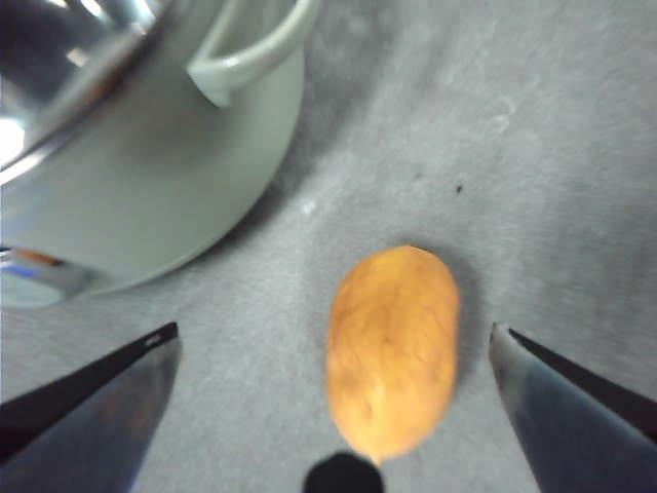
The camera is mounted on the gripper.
Query: compared to the pot at column 154, row 148, is the lid at column 55, row 33 farther from or closer to the camera?
(1) closer
(2) farther
Result: (2) farther
Query: On screen, must the pot at column 154, row 148 move down or up to reach the lid at column 55, row 33?
(1) down
(2) up
Result: (2) up
Query: left or right: which way should the lid at column 55, row 33 move to be centred horizontally in the shot?
(1) left
(2) right
Result: (2) right
Query: In the frame, is the pot at column 154, row 148 to the right or to the left of the lid at column 55, row 33?
(1) right
(2) left
Result: (1) right
